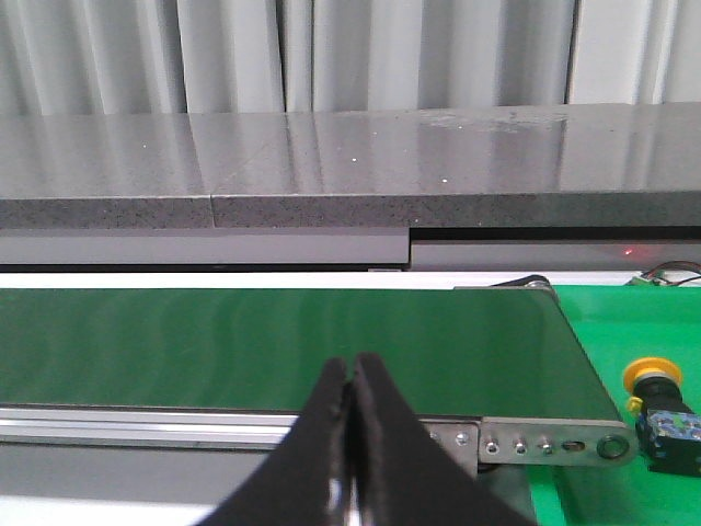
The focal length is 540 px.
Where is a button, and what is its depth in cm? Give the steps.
Position in the image: (661, 408)
Endpoints: (650, 358), (682, 475)
Apparent span = sqrt((682 - 650)^2 + (475 - 358)^2) = 121 px
Actual span ≈ 8.3 cm
Depth = focal length * actual span / apparent span = 540 * 8.3 / 121 = 37.0 cm
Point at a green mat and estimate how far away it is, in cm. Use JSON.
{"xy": [647, 319], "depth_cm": 49.3}
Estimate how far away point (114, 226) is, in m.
0.618
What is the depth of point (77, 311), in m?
0.420
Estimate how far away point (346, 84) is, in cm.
116.8
